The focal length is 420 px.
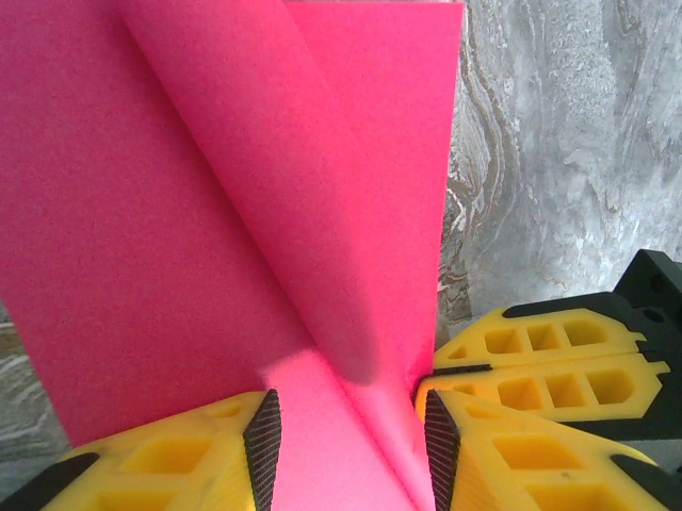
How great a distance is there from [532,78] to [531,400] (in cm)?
10.8

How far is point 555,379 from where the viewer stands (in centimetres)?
11.7

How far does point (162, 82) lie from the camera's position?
0.06 meters

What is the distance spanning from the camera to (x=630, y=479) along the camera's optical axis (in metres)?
0.06

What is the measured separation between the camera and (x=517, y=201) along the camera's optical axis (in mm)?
162

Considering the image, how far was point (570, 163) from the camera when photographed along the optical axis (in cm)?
19.2

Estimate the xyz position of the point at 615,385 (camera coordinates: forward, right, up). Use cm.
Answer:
(11.4, 7.4, -3.6)

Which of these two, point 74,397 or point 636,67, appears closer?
point 74,397

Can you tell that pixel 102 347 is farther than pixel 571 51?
No

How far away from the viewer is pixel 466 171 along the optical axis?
5.13 inches

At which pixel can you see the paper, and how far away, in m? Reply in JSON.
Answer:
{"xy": [268, 213], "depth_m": 0.072}

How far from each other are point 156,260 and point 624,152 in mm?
283

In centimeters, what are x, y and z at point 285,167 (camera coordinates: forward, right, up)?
(6.9, -1.0, 1.5)

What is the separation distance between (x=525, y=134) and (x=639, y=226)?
258mm

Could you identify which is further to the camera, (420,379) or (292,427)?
(420,379)

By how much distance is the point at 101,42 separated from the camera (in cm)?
5.5

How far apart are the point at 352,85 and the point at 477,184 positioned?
0.07 m

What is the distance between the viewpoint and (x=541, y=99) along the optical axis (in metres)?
0.15
